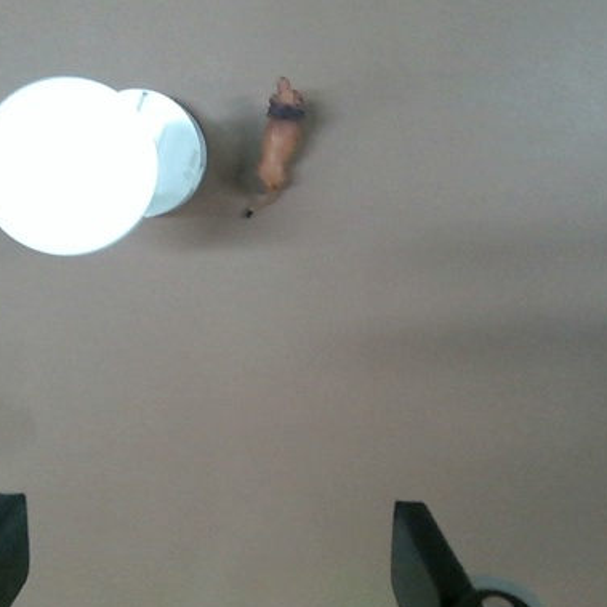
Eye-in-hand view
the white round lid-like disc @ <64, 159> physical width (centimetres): 11.3
